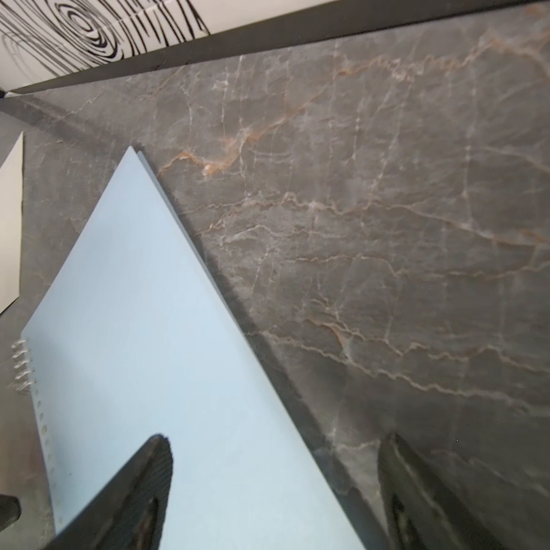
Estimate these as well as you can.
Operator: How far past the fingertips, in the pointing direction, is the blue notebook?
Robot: I'd say 71 mm.
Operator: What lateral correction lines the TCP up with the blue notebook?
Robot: Estimate: 74 mm left.
